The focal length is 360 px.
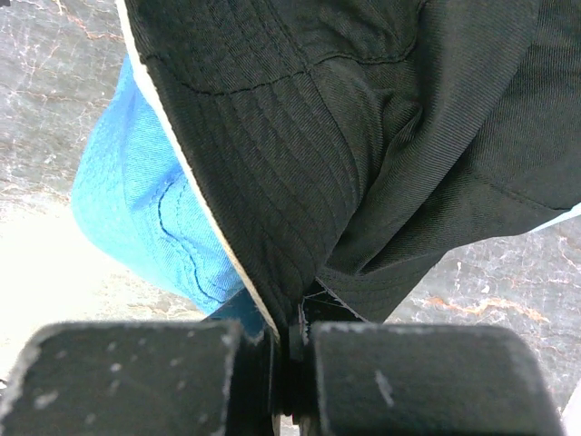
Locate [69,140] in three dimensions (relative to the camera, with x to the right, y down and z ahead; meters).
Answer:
(-0.197, -0.070, 0.312)

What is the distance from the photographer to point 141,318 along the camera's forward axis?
1.070ft

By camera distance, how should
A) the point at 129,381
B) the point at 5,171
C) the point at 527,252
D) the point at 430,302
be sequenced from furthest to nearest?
the point at 527,252 > the point at 430,302 > the point at 5,171 > the point at 129,381

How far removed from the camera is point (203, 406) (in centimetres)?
3.0

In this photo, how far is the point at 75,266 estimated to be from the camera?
31.4 cm

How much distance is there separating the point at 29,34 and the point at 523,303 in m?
0.584

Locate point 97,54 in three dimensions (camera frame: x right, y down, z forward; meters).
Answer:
(-0.174, -0.148, 0.317)

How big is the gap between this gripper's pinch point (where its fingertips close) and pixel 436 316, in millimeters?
313

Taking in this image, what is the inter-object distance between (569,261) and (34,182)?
595 millimetres

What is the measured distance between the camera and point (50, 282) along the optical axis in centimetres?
30.9

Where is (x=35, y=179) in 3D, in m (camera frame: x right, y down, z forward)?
(-0.222, -0.035, 0.306)

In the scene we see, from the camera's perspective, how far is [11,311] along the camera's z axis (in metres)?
0.302

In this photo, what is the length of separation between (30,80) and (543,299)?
594 mm

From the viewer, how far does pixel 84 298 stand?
0.315 m

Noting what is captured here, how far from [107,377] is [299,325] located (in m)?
0.048

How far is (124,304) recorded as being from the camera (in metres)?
0.323

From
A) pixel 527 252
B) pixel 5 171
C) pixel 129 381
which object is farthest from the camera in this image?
pixel 527 252

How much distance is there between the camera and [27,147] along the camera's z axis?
1.000ft

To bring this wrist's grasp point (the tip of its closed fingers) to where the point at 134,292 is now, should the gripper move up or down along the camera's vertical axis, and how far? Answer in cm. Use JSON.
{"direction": "down", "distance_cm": 5.0}

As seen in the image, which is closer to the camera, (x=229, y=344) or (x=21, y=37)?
(x=229, y=344)

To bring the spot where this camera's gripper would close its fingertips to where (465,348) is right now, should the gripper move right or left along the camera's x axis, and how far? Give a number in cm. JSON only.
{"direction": "right", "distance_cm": 1.8}

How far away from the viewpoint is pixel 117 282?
1.055 feet

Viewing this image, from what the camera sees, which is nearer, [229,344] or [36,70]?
[229,344]

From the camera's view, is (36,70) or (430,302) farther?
(430,302)

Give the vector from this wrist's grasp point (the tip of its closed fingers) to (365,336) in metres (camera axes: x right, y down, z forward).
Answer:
(0.009, -0.006, -0.116)

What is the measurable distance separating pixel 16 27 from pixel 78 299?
0.241 m

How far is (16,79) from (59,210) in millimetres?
117
